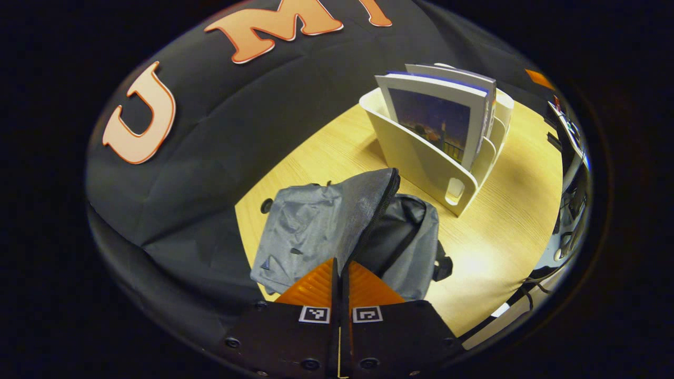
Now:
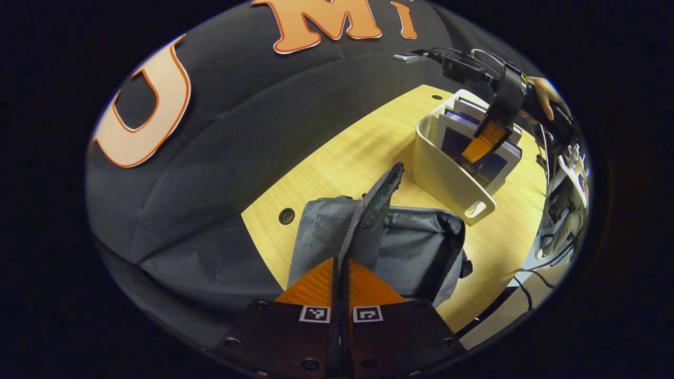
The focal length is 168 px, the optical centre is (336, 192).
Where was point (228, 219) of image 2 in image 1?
[223, 211]
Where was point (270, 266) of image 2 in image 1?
[247, 253]
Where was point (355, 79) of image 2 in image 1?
[326, 72]
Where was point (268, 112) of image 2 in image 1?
[241, 113]
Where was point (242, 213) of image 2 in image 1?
[235, 206]
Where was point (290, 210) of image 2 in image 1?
[271, 200]
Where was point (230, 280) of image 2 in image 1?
[224, 268]
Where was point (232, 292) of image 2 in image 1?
[225, 280]
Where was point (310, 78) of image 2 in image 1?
[274, 78]
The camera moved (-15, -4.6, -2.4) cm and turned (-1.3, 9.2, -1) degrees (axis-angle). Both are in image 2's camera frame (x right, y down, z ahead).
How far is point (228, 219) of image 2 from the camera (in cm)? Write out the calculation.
Same point in image 1: (223, 211)
Lens distortion: too large to triangulate
Depth ≈ 49.3 cm
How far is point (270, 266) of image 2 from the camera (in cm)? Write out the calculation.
Same point in image 1: (247, 253)
Lens distortion: too large to triangulate
Depth ≈ 41.9 cm
